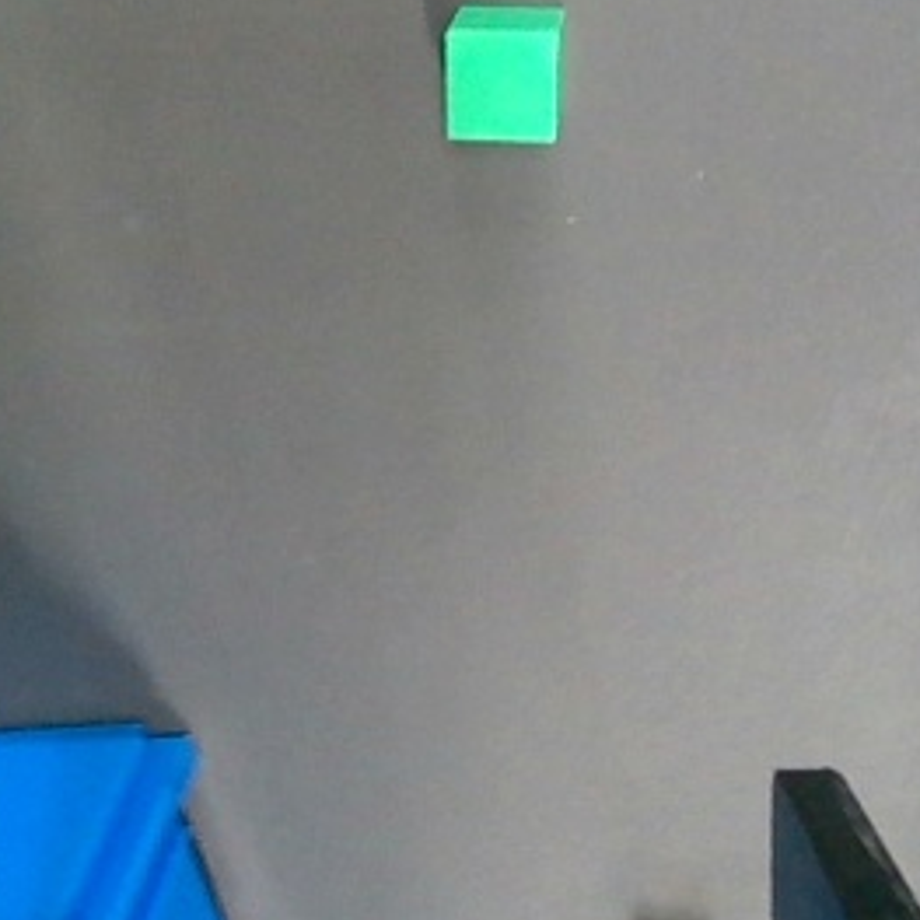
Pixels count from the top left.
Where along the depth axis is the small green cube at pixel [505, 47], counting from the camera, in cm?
43.5cm
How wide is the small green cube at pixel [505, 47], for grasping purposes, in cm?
3.6cm
